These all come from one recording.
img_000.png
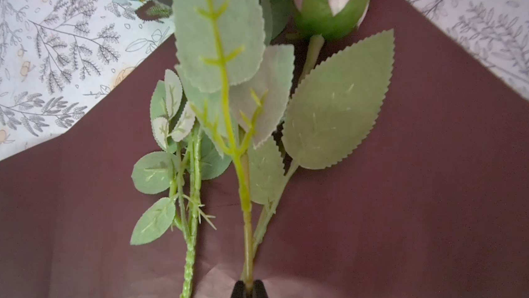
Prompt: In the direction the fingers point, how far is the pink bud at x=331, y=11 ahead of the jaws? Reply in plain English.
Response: 7 cm ahead.

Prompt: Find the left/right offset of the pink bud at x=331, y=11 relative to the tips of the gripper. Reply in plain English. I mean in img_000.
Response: About 4 cm to the right, I think.

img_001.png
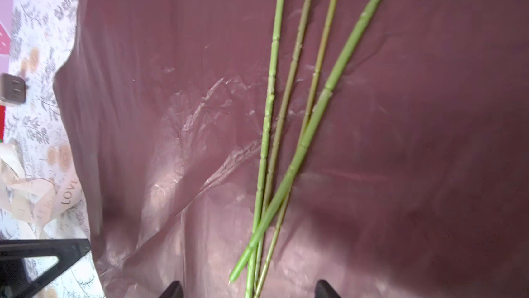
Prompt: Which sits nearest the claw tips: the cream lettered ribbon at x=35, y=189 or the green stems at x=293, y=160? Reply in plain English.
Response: The green stems, it's closer.

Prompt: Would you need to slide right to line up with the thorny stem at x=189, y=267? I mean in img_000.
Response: No.

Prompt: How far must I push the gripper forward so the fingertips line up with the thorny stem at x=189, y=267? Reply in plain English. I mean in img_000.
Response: 3 cm or so.

